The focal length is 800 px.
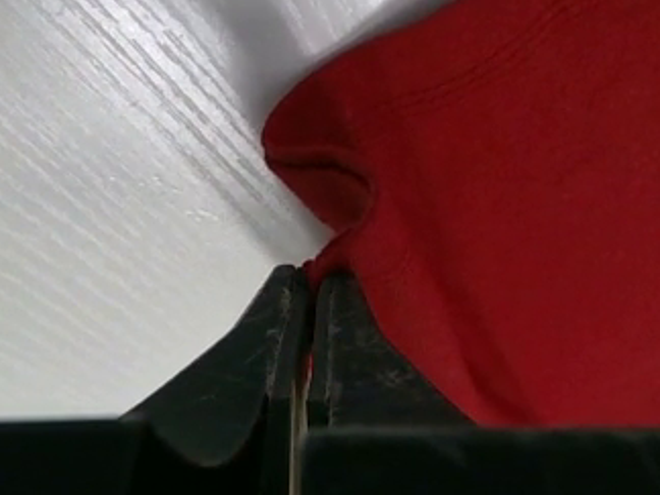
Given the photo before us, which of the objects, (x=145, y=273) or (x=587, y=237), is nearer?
(x=145, y=273)

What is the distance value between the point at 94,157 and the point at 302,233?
57 millimetres

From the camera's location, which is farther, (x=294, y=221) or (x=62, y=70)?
(x=294, y=221)

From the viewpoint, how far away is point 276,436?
76 millimetres

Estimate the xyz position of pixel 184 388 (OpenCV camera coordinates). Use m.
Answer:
(-0.016, 0.015, 0.090)

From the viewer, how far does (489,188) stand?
21.3 cm

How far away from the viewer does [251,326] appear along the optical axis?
0.11 m

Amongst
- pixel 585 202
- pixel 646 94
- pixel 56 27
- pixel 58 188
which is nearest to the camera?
pixel 56 27

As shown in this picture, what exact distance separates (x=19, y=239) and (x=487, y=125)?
0.12 metres

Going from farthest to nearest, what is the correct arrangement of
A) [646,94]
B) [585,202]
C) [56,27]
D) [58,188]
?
[585,202] → [646,94] → [58,188] → [56,27]

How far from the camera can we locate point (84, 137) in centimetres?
16.9

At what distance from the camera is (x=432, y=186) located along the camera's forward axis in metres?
0.21

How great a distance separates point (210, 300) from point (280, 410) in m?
0.14

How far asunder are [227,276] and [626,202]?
117mm

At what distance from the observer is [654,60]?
0.19 metres

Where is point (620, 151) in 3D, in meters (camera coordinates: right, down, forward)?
(0.079, -0.026, 0.214)

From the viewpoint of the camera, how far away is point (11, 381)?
22.5cm

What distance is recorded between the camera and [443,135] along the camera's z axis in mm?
194

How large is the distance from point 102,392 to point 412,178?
0.367 ft

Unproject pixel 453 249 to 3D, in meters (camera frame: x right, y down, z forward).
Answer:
(0.035, 0.000, 0.228)

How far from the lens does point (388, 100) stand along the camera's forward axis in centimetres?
18.0

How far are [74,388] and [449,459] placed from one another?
8.56 inches

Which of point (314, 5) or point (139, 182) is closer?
point (314, 5)
